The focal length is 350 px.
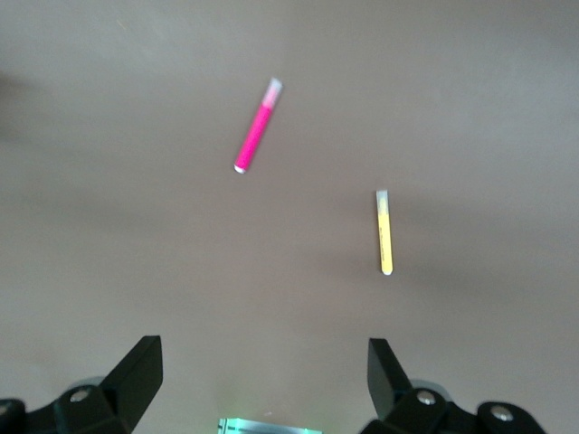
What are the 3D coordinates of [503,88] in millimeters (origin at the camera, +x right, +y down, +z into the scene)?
(286, -176, 468)

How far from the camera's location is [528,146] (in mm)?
490

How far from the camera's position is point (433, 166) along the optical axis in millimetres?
500

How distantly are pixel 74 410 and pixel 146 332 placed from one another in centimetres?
53.9

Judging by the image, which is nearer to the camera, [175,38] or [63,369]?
[175,38]

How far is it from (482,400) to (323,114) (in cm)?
57.3

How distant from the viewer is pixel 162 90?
0.48 meters

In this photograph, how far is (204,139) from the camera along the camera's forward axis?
0.49 metres

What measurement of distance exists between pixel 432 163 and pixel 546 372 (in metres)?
0.43

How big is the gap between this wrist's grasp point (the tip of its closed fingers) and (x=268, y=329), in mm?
438

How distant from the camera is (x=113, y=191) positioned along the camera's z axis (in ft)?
1.70

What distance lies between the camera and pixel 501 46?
0.45 m

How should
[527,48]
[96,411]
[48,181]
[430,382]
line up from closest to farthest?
[96,411], [527,48], [48,181], [430,382]

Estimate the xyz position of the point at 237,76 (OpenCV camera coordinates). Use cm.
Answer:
(-7.3, -19.1, 47.0)

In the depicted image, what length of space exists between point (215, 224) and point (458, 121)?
0.38 meters

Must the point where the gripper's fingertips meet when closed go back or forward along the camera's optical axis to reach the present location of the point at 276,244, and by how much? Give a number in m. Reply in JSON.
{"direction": "forward", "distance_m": 0.374}

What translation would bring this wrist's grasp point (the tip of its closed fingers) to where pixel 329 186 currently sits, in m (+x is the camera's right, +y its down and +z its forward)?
(0.066, -0.106, 0.347)

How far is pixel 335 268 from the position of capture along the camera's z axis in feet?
1.80

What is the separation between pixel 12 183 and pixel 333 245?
0.49 m

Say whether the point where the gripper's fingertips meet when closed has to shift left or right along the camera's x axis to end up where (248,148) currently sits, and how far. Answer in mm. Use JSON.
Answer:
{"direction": "left", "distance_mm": 50}

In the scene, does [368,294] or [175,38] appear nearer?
[175,38]

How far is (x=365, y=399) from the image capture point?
24.50 inches

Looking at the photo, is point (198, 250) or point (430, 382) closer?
point (198, 250)

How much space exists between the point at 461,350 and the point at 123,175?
612 millimetres

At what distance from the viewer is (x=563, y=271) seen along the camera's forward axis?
0.55m

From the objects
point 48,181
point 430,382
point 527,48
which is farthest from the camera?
point 430,382

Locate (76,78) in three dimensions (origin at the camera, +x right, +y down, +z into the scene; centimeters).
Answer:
(-29.3, -19.1, 47.2)
